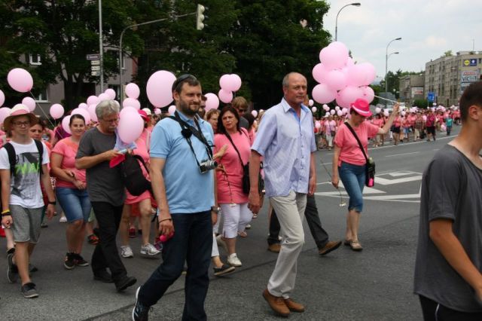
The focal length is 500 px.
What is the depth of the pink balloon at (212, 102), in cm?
916.4
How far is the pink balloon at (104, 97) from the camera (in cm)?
984.4
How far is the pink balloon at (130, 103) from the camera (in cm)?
791.0
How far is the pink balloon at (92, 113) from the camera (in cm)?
886.7
